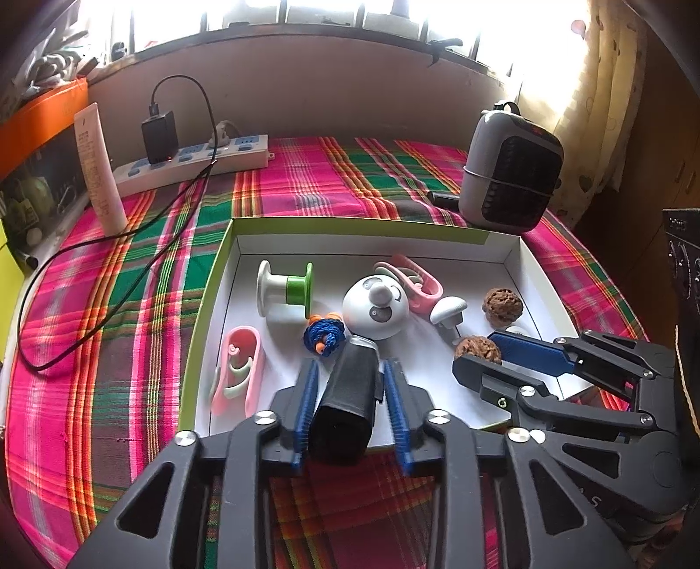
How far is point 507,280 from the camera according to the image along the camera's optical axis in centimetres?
21.7

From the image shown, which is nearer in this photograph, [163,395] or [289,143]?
[163,395]

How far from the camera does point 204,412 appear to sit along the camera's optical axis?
110 mm

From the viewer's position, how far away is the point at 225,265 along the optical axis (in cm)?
16.0

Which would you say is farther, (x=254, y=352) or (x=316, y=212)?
(x=316, y=212)

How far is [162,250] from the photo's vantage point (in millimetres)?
186

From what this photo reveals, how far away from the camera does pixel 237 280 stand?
181mm

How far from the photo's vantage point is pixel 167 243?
200 millimetres

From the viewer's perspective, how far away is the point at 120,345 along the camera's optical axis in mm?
135

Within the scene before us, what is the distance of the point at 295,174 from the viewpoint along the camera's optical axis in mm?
301

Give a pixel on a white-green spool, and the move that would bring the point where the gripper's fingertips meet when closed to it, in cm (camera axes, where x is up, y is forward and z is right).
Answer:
(285,293), offset (3.7, 2.0, -3.7)

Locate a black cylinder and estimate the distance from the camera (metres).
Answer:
(346, 403), 0.088 metres

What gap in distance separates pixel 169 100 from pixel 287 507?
0.558 m

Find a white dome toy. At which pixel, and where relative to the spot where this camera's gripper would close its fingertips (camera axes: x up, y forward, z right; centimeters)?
(376, 307), offset (2.9, 2.5, 1.6)

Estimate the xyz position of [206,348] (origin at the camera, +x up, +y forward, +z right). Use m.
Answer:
(-0.027, 0.125, -0.075)

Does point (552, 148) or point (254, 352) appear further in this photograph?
point (552, 148)

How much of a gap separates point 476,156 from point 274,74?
1.216 feet

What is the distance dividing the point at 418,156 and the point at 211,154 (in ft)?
1.052

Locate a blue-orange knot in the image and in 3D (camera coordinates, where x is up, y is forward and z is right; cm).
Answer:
(324, 337), at (-2.2, 14.6, -1.4)

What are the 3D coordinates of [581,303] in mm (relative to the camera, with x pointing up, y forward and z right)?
(-7, 218, 257)

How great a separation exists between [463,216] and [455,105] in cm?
39.3
